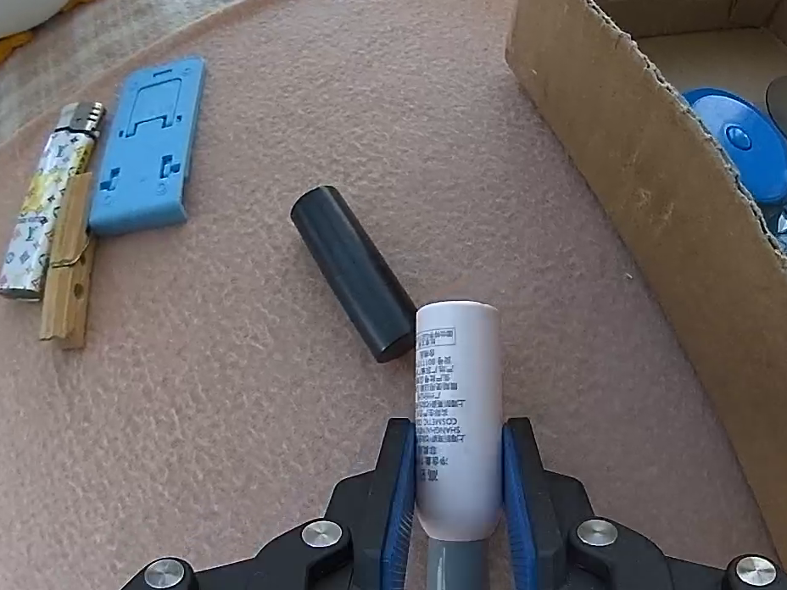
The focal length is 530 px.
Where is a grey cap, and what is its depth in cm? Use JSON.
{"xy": [458, 576], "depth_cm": 10.9}
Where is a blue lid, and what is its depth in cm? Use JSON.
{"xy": [739, 142], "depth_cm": 15.3}
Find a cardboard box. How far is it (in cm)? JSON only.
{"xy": [673, 262], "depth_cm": 13.1}
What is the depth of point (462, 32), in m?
0.192
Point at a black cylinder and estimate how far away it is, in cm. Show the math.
Position in the image: (353, 272)
Edges: (331, 289), (381, 256)
Apparent span = sqrt((381 - 331)**2 + (289 - 256)**2) = 60 px
True span ~ 1.6 cm
Distance from the camera = focal length * true span / apparent span = 530 * 1.6 / 60 = 14.1 cm
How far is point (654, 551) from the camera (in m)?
0.074
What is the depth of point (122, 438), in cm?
12.6
